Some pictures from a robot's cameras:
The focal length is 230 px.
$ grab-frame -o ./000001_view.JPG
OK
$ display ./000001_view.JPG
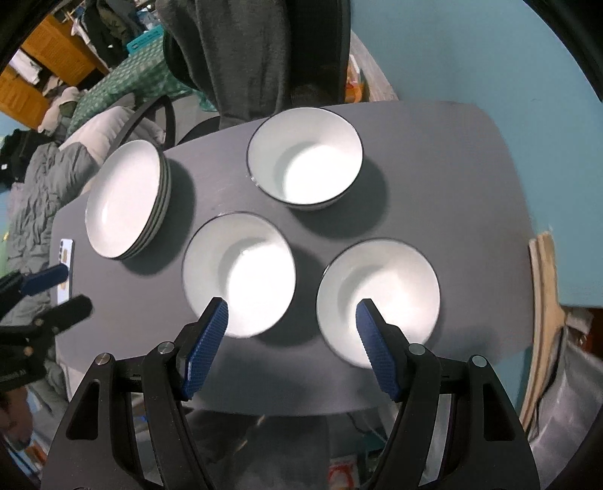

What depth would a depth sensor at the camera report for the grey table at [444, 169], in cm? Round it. 23cm
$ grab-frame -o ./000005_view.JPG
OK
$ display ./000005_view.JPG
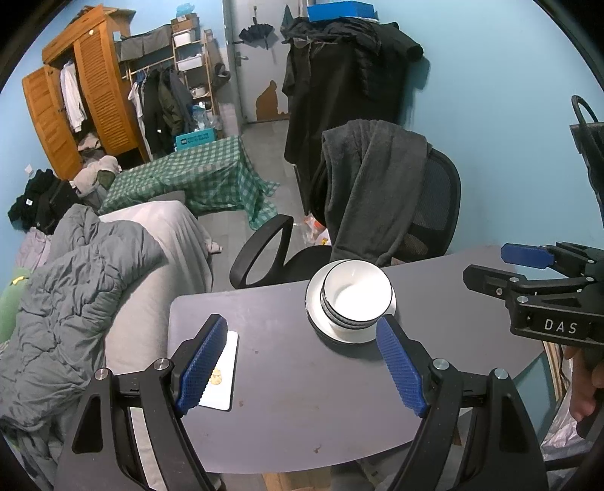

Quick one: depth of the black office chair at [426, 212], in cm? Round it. 57cm
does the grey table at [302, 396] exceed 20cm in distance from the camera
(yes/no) Yes
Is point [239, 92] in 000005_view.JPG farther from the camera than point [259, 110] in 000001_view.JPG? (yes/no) Yes
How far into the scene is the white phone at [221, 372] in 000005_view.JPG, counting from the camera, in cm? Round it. 37cm
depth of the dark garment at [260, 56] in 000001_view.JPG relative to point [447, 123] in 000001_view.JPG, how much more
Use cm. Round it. 7cm
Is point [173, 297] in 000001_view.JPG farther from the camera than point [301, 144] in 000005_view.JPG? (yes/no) No
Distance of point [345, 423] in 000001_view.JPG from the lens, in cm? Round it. 21cm
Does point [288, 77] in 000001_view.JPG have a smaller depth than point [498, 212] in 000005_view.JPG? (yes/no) Yes
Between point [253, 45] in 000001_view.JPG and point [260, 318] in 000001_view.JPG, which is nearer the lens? Point [260, 318] in 000001_view.JPG
